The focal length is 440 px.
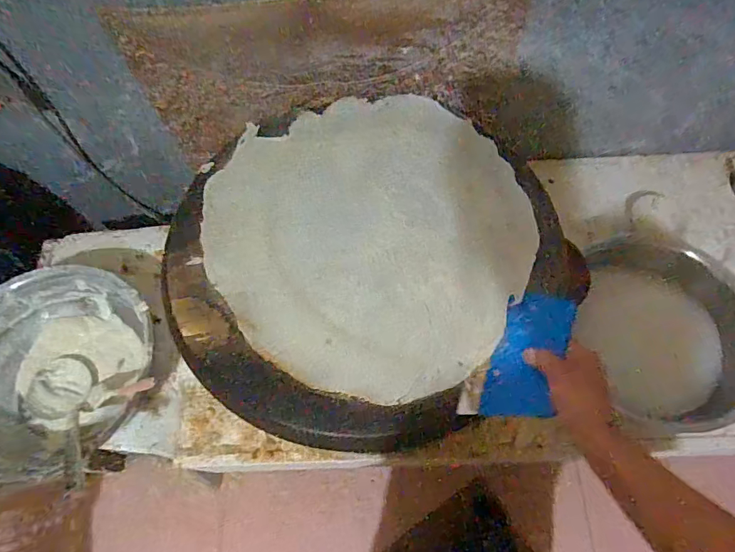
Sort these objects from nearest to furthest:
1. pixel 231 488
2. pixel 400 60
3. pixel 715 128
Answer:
pixel 400 60
pixel 715 128
pixel 231 488

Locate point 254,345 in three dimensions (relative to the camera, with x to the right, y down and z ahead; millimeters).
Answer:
(-138, 86, 546)

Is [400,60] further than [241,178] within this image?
Yes

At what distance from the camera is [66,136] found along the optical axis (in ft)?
3.15

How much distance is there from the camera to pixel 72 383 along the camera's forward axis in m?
0.86

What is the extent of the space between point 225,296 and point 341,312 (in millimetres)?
151

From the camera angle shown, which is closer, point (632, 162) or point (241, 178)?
point (241, 178)

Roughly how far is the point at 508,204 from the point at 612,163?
1.845ft

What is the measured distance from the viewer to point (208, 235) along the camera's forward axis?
0.61 metres

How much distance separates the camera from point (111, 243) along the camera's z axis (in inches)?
37.51

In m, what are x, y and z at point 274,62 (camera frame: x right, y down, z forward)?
(-0.164, -0.377, 0.784)

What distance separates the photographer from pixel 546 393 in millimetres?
486

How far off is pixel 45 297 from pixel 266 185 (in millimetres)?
567

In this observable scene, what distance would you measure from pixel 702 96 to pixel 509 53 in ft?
1.46

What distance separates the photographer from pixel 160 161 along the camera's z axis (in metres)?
1.07

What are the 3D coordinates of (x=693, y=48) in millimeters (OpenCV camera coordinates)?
(580, -403, 775)

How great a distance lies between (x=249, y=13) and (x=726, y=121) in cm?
96.3

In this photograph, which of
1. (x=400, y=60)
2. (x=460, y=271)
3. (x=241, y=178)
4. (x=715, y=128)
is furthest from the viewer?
(x=715, y=128)

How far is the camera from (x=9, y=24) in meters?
0.74

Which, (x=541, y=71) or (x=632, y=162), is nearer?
(x=541, y=71)

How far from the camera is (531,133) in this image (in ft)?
3.03

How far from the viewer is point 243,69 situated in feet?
2.62

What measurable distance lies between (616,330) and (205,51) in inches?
35.62
